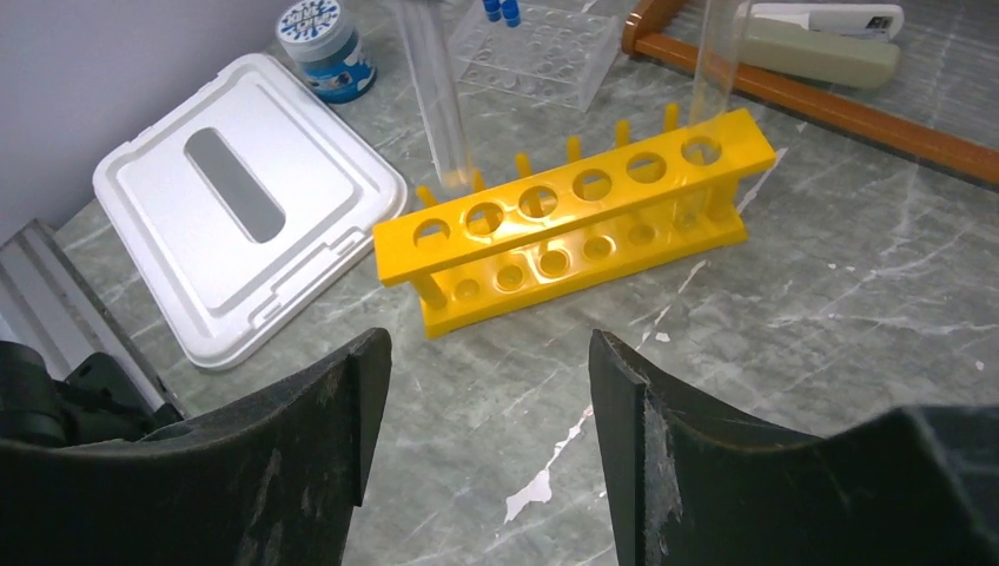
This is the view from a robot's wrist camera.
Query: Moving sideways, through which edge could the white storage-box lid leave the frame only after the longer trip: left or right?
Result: right
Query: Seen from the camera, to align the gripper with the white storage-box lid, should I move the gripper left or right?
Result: left
